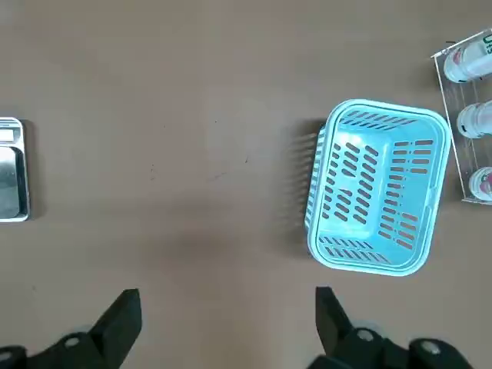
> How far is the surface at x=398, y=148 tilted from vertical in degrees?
5°.
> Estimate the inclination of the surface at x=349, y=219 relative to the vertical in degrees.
89°.
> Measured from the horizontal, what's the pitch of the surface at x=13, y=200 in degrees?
3°.
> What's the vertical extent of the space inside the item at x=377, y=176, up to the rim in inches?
6in.
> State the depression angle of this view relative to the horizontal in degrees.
86°.
